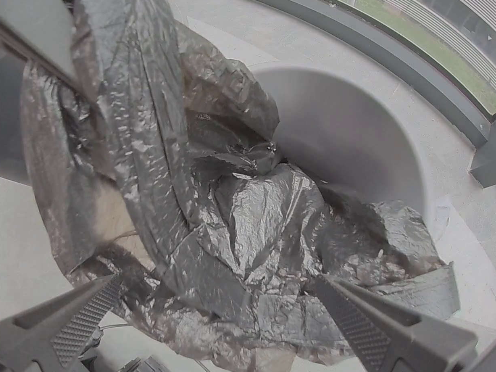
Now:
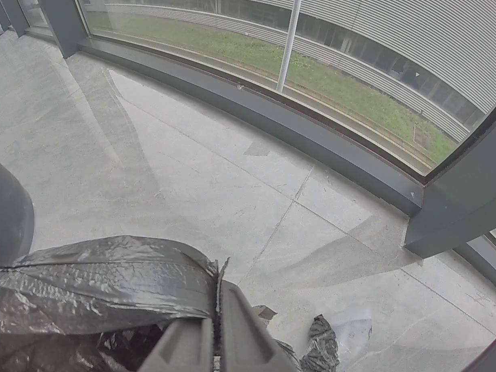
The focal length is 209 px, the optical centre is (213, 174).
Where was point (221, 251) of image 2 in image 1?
hidden
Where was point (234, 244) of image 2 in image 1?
hidden
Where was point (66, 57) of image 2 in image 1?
out of view
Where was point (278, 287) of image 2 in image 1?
hidden
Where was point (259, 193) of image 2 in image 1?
hidden
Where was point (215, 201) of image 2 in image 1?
hidden
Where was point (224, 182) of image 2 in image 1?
hidden
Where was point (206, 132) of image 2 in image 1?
[301, 42]
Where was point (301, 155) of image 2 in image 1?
[388, 72]
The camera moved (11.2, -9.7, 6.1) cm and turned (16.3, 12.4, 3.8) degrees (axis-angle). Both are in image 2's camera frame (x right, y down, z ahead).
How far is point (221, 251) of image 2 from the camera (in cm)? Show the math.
Match in image 1: hidden, so can't triangulate
Depth by eye: about 35.5 cm
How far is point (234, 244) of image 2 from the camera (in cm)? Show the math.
Match in image 1: hidden, so can't triangulate
Depth by eye: about 36.2 cm
